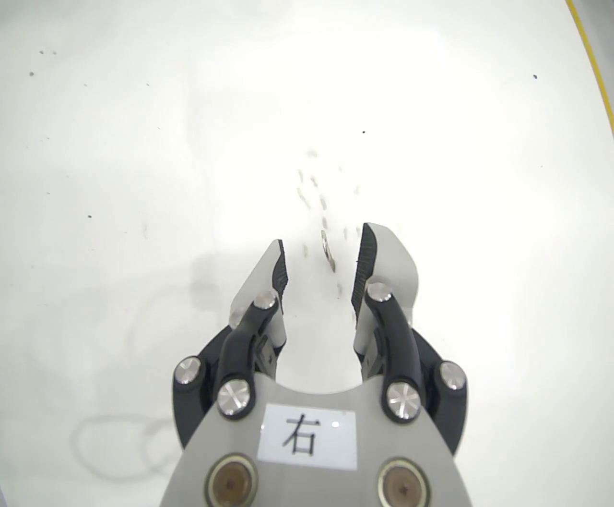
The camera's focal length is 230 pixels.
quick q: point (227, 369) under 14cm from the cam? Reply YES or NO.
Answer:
YES.
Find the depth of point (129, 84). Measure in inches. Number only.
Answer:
5.9
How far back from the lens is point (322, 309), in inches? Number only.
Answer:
5.7
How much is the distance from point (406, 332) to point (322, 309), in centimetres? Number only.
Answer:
7.7
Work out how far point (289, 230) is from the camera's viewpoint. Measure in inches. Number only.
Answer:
5.8
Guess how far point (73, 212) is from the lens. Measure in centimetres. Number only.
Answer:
14.2
